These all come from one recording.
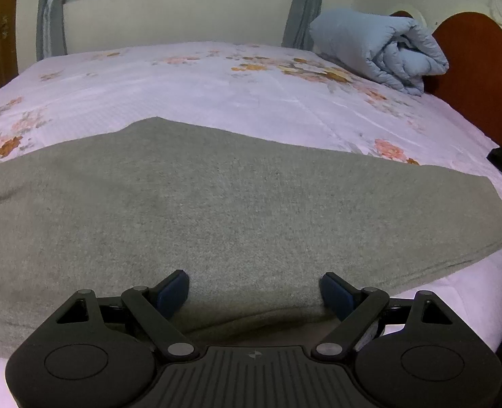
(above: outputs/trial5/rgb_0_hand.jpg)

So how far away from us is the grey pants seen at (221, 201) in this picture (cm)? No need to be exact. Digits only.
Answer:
20
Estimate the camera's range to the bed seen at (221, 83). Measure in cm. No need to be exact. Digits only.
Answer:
47
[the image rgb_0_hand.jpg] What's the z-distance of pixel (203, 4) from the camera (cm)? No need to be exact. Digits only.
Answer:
124
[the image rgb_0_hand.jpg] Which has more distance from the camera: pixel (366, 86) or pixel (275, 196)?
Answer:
pixel (366, 86)
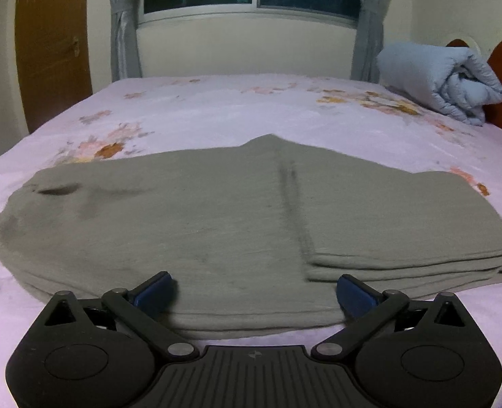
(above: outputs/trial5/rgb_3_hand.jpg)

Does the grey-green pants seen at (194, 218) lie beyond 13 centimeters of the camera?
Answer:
yes
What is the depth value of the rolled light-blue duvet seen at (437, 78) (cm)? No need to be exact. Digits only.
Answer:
69
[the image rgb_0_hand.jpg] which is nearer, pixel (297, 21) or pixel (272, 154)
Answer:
pixel (272, 154)
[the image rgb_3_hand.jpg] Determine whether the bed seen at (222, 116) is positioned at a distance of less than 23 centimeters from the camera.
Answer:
no
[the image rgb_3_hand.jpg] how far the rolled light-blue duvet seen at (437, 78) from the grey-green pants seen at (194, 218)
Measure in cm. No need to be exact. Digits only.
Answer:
103
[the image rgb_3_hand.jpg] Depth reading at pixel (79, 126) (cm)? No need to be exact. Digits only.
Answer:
52
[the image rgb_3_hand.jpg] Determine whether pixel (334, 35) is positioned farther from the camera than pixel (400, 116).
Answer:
yes
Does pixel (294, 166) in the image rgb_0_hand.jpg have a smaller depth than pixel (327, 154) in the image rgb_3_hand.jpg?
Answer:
yes
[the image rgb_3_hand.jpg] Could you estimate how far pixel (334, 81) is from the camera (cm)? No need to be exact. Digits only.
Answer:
108
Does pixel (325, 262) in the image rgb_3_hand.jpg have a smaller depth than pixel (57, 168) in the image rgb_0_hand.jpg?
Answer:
yes
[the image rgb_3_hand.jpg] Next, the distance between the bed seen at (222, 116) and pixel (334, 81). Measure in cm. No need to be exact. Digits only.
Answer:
86
